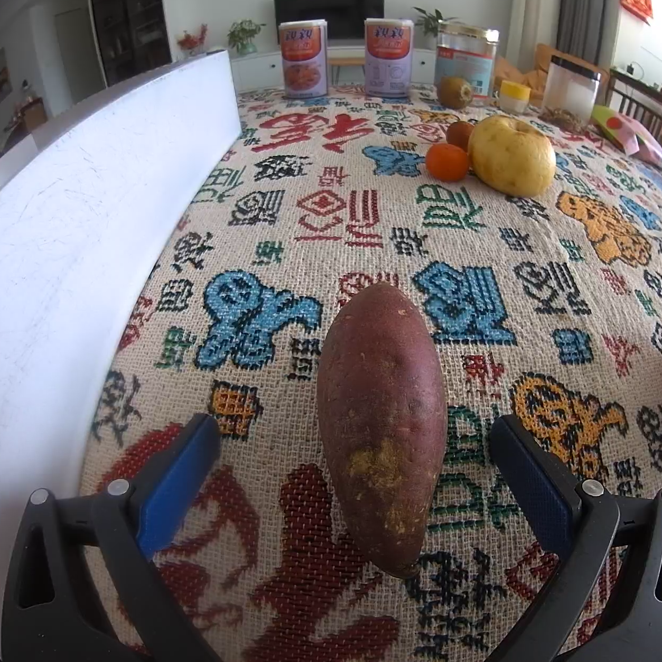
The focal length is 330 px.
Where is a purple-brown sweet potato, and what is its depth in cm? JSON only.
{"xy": [381, 386], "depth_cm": 8.3}
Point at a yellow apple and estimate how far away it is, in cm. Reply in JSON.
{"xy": [513, 157], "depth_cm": 17.7}
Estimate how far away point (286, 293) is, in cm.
15.2
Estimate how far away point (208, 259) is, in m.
0.168
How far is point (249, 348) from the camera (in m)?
0.134
